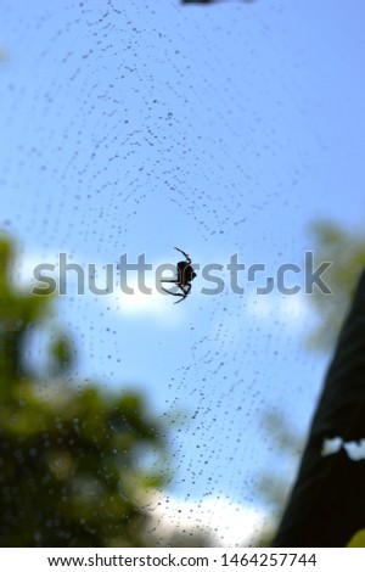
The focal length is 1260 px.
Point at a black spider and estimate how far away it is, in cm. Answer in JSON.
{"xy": [181, 278], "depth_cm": 53.3}
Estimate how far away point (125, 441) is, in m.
0.59
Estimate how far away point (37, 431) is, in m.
0.56
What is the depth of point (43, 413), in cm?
55.6
